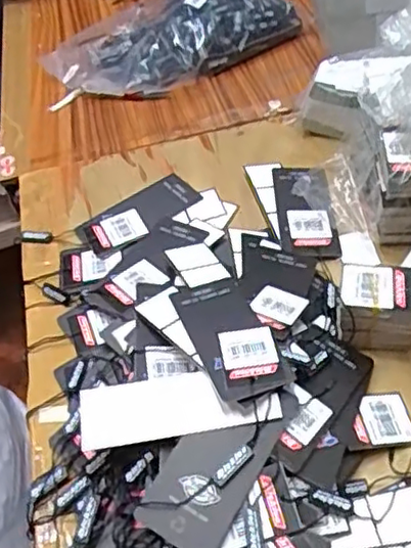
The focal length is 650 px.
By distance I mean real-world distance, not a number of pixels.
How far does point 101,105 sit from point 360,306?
42.1 centimetres

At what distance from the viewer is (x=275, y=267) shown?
50.2 cm

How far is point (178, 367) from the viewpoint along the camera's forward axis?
1.441 feet

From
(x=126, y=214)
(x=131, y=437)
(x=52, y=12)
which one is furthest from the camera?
(x=52, y=12)

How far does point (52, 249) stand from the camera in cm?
57.2

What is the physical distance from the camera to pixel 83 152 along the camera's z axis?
2.143ft

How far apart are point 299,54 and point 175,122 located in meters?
0.190

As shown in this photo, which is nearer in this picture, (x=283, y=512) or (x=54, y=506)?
(x=283, y=512)

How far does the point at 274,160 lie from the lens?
61.6cm

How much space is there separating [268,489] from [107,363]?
0.153 metres

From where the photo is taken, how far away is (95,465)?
0.424 meters

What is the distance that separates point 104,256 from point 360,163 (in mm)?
226

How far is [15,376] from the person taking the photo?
1543mm

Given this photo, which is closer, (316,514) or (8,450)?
(316,514)

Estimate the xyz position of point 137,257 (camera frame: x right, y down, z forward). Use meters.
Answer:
(-0.056, -0.014, 0.540)

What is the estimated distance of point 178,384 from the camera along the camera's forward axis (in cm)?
41.9

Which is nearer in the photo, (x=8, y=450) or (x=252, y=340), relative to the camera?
(x=252, y=340)

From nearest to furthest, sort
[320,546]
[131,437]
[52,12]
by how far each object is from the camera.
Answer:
[320,546] < [131,437] < [52,12]

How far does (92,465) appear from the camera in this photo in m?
0.425

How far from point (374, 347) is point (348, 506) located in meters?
0.123

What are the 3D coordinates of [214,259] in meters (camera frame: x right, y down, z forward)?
(0.007, -0.012, 0.516)

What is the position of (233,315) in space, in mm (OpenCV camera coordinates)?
(20, 28, 453)

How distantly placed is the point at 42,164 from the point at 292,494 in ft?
1.397
